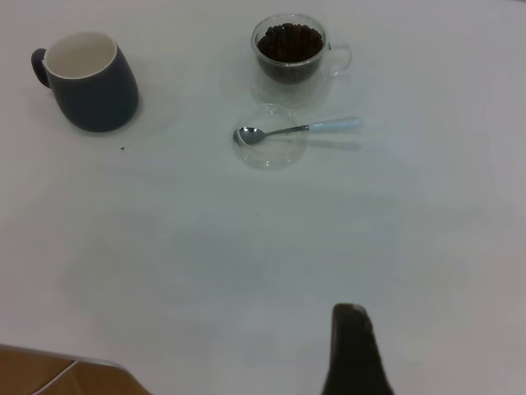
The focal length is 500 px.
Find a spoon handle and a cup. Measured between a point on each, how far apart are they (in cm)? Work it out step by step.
Spoon handle: pixel (343, 123), depth ≈ 60.2 cm
Cup: pixel (85, 69), depth ≈ 54.9 cm
Difference in the image plane ≈ 29.6 cm
Depth difference = 60.2 - 54.9 = 5.3 cm
Distance = √(difference in the image plane² + depth difference²) = √(29.6² + 5.3²) = 30.1 cm
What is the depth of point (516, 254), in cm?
50.4
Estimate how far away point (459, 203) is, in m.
0.537
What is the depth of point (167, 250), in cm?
52.3
